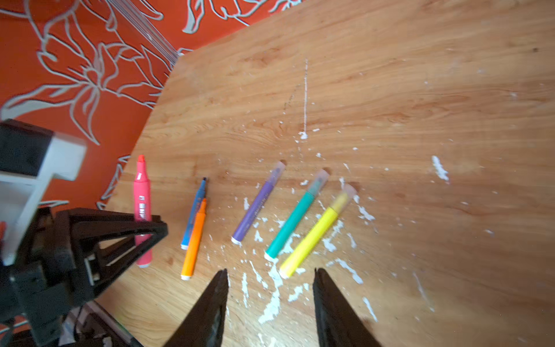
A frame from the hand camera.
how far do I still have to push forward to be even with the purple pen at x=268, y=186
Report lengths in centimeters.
Close to 19.2 centimeters.
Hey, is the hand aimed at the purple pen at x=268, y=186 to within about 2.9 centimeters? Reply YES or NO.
NO
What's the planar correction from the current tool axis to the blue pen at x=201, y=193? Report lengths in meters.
Move 0.127 meters to the left and 0.117 meters down.
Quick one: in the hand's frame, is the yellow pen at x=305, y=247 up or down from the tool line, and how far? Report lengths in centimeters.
It's 9.8 centimeters down in the gripper's frame.
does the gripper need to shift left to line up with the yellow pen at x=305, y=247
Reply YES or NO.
NO
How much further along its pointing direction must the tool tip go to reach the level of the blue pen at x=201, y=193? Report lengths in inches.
9.7 inches ahead.
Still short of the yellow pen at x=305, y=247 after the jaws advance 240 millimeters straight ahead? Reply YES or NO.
NO
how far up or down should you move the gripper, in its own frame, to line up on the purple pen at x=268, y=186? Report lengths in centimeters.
Move 7.0 centimeters down.
